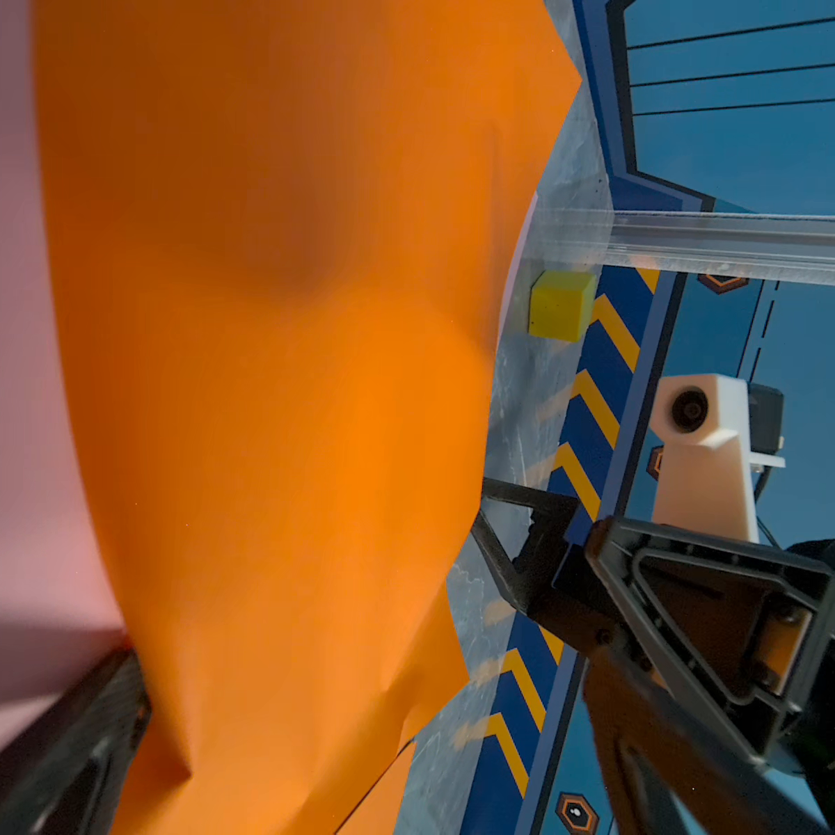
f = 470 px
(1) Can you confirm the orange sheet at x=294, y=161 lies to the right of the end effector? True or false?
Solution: False
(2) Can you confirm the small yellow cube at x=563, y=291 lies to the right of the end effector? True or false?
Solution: True
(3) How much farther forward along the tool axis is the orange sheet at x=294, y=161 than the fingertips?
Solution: 3.8 cm
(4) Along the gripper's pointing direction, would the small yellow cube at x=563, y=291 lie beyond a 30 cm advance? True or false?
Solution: False
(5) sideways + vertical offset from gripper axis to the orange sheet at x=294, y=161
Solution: 1.4 cm left, 8.8 cm up
